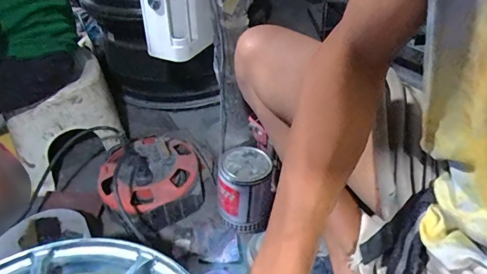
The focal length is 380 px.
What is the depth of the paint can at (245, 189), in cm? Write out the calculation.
Edges: (244, 146), (246, 234)
Physical size ~ 17.5 cm
Size in the image = sqrt((246 - 244)**2 + (234 - 146)**2) = 88 px
Distance = focal length * physical size / size in the image = 380 * 17.5 / 88 = 75.6 cm
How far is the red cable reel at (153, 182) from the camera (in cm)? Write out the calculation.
Edges: (97, 185), (203, 185)
Physical size ~ 22.1 cm
Size in the image = 203 - 97 = 106 px
Distance = focal length * physical size / size in the image = 380 * 22.1 / 106 = 79.2 cm
